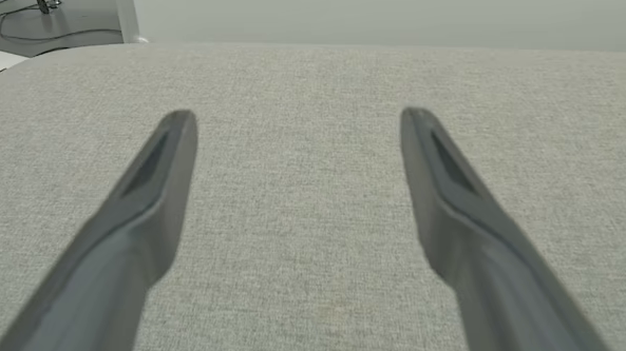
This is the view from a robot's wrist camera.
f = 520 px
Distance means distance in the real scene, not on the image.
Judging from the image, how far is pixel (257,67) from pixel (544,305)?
Roughly 382 millimeters
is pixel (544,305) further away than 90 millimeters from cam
No
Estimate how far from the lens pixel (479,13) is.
Roughly 663 millimeters
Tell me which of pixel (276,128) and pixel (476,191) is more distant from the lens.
Pixel (276,128)
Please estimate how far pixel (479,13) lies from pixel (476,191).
Roughly 645 millimeters
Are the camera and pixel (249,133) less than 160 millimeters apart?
No
